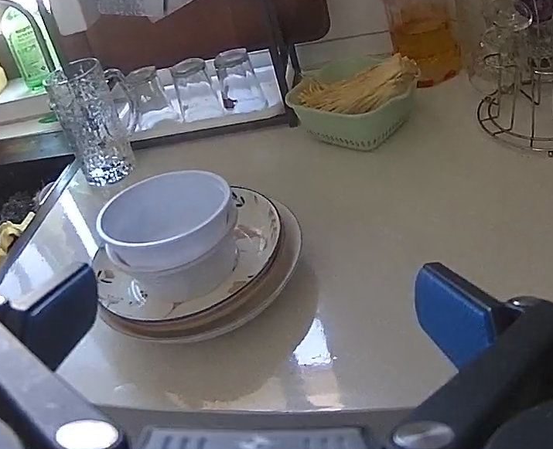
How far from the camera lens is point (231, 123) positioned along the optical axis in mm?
761

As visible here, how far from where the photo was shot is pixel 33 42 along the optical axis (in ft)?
3.097

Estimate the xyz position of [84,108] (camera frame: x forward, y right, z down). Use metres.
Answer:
(0.679, -0.241, -0.141)

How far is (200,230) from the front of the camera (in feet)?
1.446

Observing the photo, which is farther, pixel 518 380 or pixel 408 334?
pixel 408 334

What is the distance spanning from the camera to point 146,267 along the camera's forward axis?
1.498 feet

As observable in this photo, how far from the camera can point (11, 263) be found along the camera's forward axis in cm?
64.4

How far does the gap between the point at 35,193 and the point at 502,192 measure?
722mm

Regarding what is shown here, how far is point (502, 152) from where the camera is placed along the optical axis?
0.592 meters

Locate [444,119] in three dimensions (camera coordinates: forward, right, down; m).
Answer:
(0.672, 0.207, -0.125)

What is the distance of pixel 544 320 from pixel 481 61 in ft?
1.930

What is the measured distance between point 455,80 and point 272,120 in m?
0.259

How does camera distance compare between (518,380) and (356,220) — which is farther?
(356,220)

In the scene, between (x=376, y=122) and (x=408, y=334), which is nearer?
(x=408, y=334)

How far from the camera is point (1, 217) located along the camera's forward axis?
85.4cm

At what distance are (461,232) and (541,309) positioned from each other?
442 millimetres

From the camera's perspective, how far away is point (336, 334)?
459 mm

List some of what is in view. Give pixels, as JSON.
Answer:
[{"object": "bowls", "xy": [167, 224]}]
